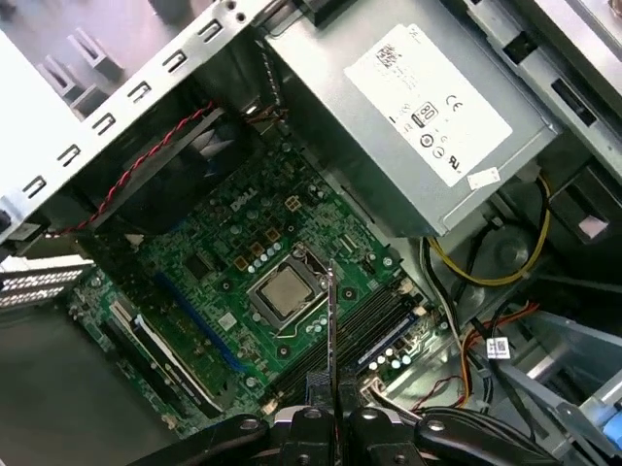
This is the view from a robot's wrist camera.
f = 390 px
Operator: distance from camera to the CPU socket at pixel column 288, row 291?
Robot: Close to 32.7 centimeters.
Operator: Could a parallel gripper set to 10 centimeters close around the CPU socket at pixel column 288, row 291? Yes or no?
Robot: yes
